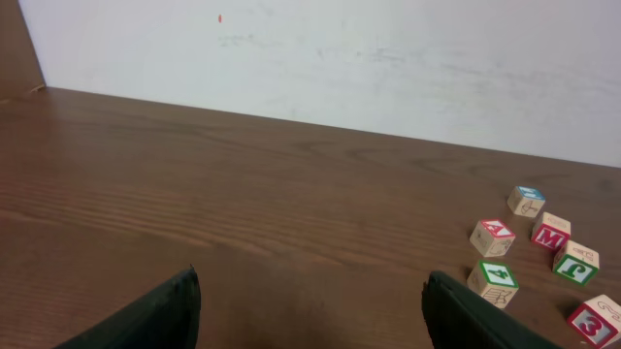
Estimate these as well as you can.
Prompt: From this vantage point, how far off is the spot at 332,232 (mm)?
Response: 363 mm

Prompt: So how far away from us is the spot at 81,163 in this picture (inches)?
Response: 16.5 in

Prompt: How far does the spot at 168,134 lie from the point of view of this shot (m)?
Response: 0.514 m

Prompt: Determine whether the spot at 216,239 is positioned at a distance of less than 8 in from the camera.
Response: no

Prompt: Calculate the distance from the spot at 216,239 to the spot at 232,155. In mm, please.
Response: 180 mm

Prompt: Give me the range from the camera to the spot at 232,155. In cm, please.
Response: 48.1 cm

